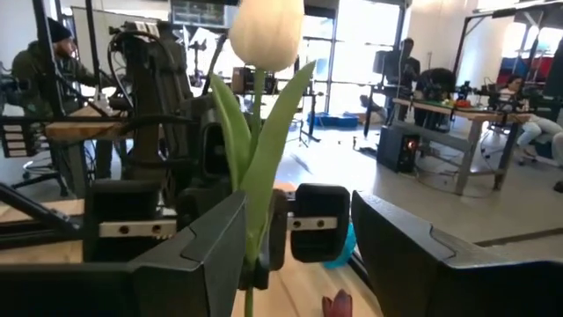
Q1. 1 metre — is pixel 499,123 closer than that to the camera? Answer yes or no.
A1. no

Q2. Can you tell how far pixel 36,140 is from the camera (meters)?
A2. 1.43 metres

Q3. quick q: pixel 290,161 under 9 metres from the cam? Answer yes or no.
A3. yes

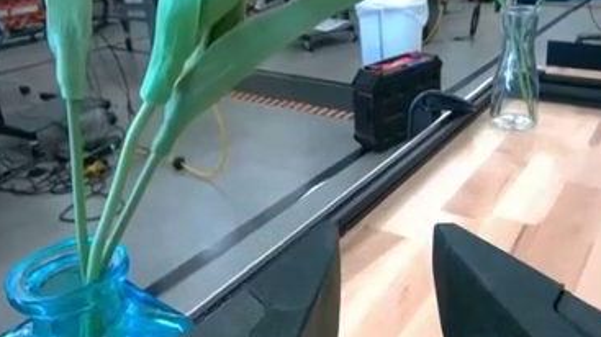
Q4. 1 metre — is pixel 238,169 closer than that to the camera? Answer yes or no.
A4. no

Q5. Can you tell how far pixel 390,272 is from the camera (meters)?
A5. 0.40 metres

Q6. quick q: pixel 326,80 under 5 metres from the cam? Answer yes or no.
A6. yes

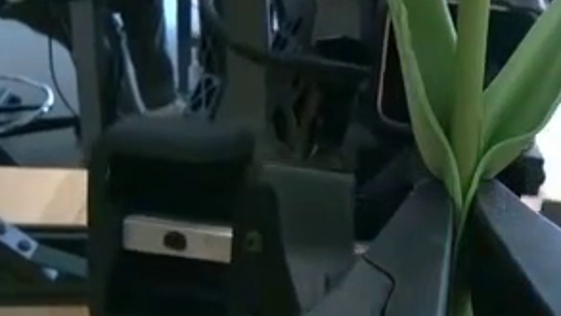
Q7. 4 metres — is pixel 142,96 closer than that to the camera? Answer yes or no.
A7. yes

Q8. Can you tell how far pixel 558,135 is from the camera (meters)?
A8. 2.58 metres

Q9. quick q: pixel 462,161 under 0.21 metres from the cam? Answer yes or no.
A9. yes

